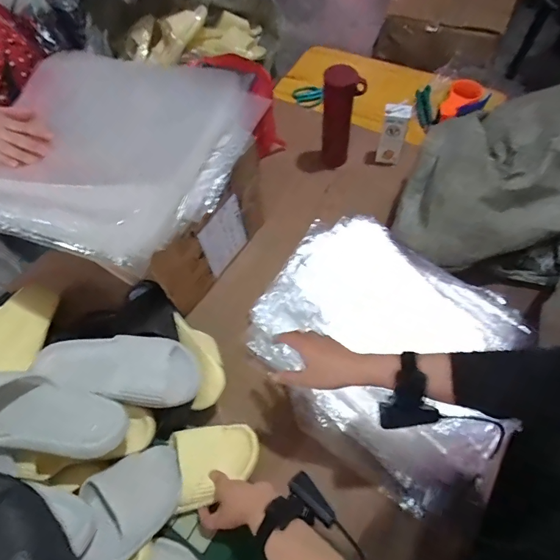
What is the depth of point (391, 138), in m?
0.853
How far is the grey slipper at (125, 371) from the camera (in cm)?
62.0
